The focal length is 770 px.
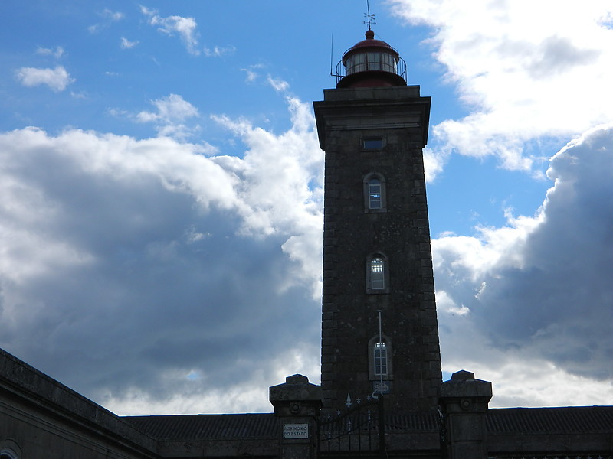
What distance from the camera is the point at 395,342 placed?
28359 millimetres

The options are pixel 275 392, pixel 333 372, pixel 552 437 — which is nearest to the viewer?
pixel 275 392

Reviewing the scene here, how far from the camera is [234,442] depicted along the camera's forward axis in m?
24.0

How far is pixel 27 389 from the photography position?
45.3 feet

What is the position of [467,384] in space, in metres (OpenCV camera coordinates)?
(2.59, 2.49, 12.31)

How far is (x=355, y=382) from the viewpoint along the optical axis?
28.0 m

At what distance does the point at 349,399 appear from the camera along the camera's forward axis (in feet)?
91.0

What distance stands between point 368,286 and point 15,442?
1729 cm

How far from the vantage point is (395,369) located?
91.9ft

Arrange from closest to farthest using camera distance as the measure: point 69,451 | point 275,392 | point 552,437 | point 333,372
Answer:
1. point 275,392
2. point 69,451
3. point 552,437
4. point 333,372

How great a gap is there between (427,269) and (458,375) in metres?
16.7

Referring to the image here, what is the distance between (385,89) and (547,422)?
47.4 ft

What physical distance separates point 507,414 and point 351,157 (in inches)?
460

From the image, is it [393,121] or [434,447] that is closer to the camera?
[434,447]

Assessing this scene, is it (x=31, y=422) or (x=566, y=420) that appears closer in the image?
(x=31, y=422)

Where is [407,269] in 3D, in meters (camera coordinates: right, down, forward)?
(3.87, 1.54, 29.42)

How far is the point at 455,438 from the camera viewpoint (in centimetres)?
1225

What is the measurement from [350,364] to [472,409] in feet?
53.1

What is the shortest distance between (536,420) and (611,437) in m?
3.69

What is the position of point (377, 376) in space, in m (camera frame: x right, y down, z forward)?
(2.58, 5.38, 27.94)

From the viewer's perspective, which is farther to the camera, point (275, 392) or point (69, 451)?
point (69, 451)

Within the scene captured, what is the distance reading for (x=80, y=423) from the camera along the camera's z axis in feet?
53.8

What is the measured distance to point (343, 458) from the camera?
64.3ft
